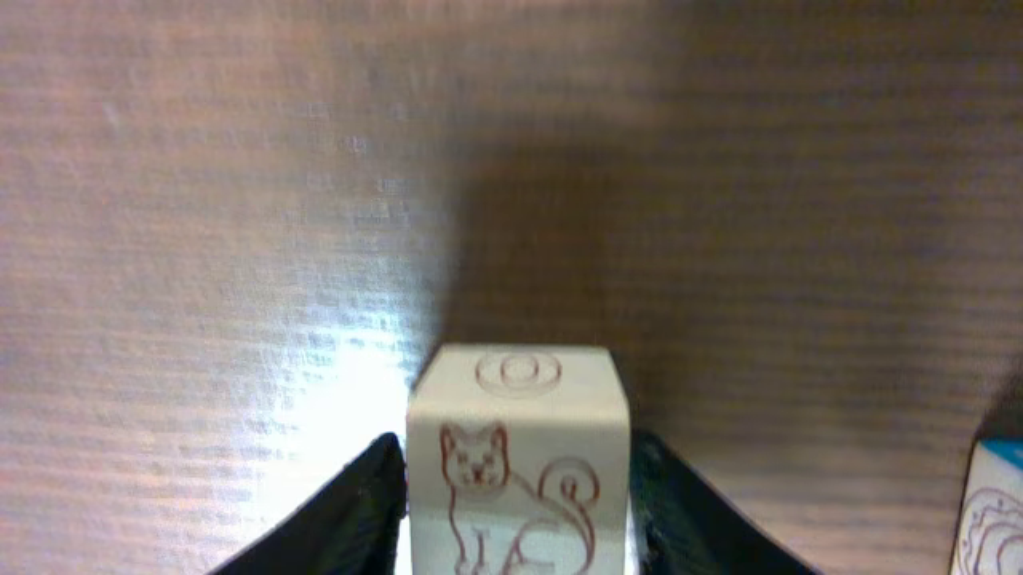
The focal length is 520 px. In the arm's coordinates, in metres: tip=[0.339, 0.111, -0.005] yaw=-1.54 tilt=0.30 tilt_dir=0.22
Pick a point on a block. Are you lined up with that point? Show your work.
Block: at (517, 448)
Where the gripper would land: (505, 475)
Error right in the picture ≈ 0.002 m
Error up in the picture ≈ 0.016 m
Picture right, in the arm's axes = (cos(yaw), sin(yaw)) = (cos(-1.54), sin(-1.54)) = (0.031, -1.000)
Picture up, in the arm's axes = (-sin(yaw), cos(yaw)) = (1.000, 0.031)
Move = error right × picture right + error up × picture up = 0.002 × (0.031, -1.000) + 0.016 × (1.000, 0.031) = (0.016, -0.002) m
Goal = tip + move = (0.339, 0.111) + (0.016, -0.002) = (0.355, 0.109) m
Distance to move = √(0.016² + (-0.002)²) = 0.016 m
Lined up (within 0.02 m)? 0.016 < 0.02, so yes
